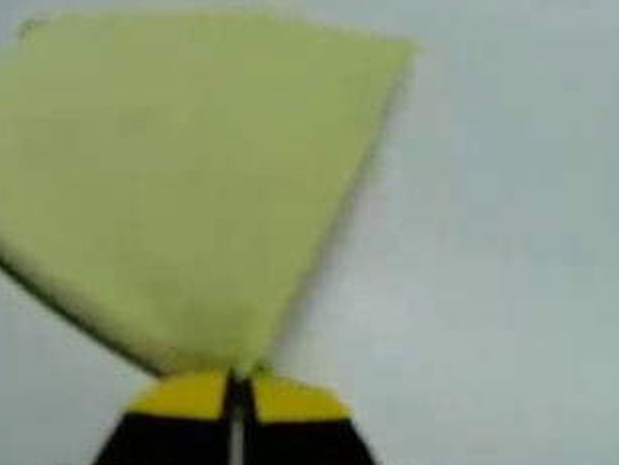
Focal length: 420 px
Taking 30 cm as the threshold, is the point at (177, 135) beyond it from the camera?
nope

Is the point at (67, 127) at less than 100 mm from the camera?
nope

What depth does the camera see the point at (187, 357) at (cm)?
12.7 cm

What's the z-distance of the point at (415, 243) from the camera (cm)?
15.8 cm

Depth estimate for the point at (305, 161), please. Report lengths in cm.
17.0 cm

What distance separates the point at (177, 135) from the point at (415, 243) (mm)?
117 mm

